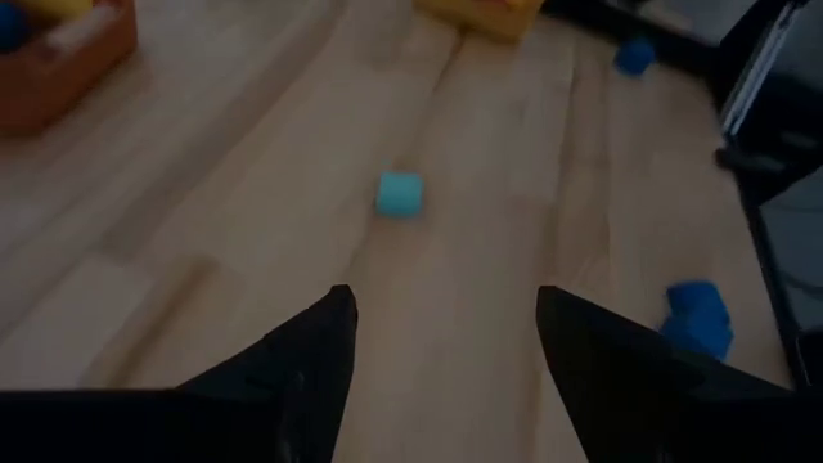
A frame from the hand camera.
Question: Tell me how far into the scene the yellow bin sits, measured from the camera.
Answer: 0.465m

Question: Could you tell me the width of the small light blue block at (401, 185)?
Answer: 0.031m

Question: If you measured straight from the yellow bin at (502, 23) to the small light blue block at (401, 185) with a ruler, what would you get?
Answer: 0.286m

